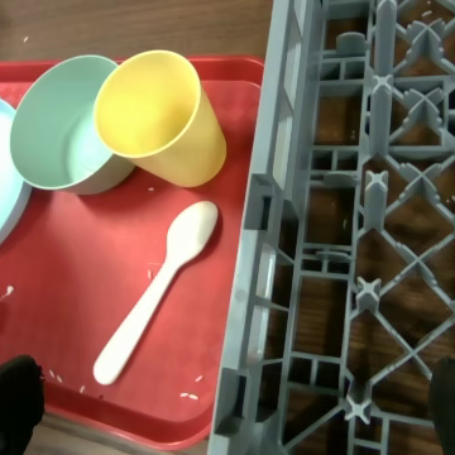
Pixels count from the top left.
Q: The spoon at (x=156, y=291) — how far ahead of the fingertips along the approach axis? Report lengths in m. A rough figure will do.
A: I'd say 0.19m.
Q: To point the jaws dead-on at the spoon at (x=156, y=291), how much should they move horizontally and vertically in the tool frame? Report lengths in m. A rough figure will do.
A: It's 0.06m left and 0.10m down in the gripper's frame.
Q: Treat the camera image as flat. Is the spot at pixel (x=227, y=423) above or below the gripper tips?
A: In the camera image, the spot at pixel (x=227, y=423) is below the gripper tips.
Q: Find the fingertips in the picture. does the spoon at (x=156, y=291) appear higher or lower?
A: The spoon at (x=156, y=291) is higher in the picture.
